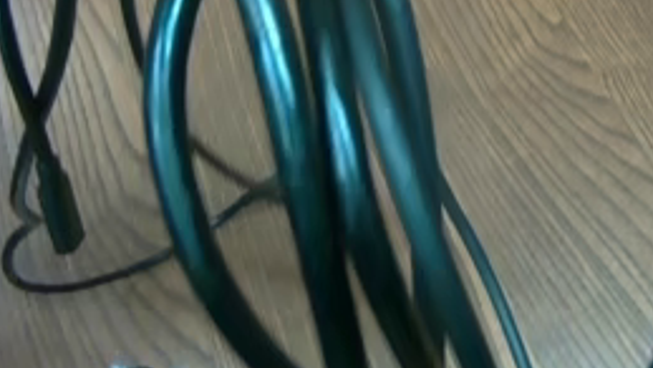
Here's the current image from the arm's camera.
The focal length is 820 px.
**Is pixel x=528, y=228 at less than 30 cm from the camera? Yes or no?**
no

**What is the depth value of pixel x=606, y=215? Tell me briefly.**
Maybe 48.6 cm.

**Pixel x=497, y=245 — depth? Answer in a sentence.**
It's about 48.8 cm away.

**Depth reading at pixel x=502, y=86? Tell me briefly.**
About 53.1 cm from the camera.

